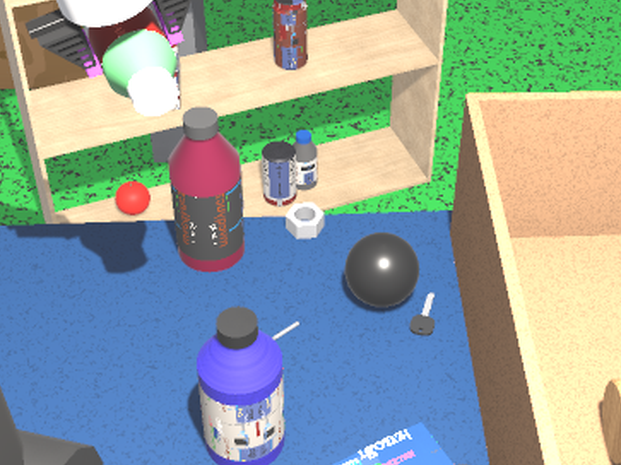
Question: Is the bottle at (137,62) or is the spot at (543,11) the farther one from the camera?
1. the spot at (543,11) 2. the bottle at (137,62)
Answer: 1. the spot at (543,11)

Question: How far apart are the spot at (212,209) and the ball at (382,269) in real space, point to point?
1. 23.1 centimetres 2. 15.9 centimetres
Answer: 2. 15.9 centimetres

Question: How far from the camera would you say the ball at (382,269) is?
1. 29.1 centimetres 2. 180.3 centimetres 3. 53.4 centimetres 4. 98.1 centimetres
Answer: 4. 98.1 centimetres

